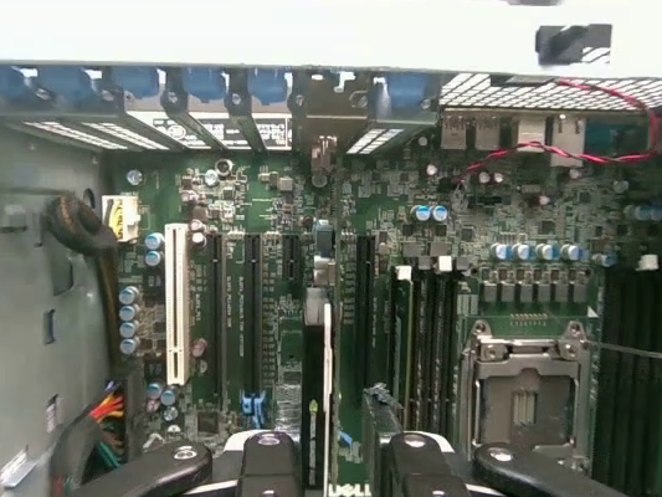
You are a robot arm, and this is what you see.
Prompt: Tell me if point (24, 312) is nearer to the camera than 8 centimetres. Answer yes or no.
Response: No

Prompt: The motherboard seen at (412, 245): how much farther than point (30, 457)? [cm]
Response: 8.2 centimetres

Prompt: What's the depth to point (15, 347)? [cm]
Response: 17.9 centimetres

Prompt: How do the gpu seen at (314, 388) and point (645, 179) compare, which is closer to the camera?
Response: The gpu seen at (314, 388)

